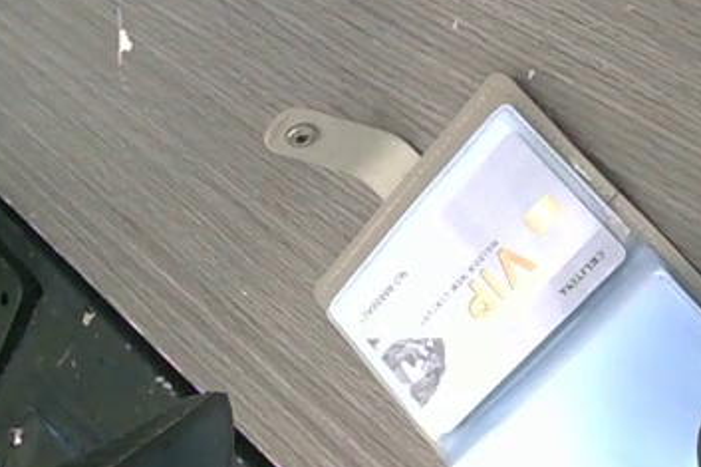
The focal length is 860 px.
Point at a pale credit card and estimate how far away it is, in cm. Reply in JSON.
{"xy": [495, 257], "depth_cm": 27.0}
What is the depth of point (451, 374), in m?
0.279
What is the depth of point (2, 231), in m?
0.408
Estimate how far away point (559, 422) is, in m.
0.260
